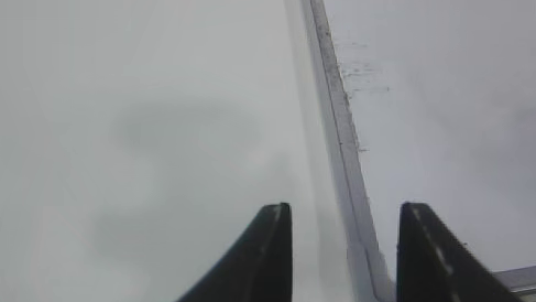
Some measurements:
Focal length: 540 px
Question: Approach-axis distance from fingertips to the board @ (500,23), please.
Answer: 12.9 in

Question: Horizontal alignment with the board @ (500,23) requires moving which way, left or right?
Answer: right

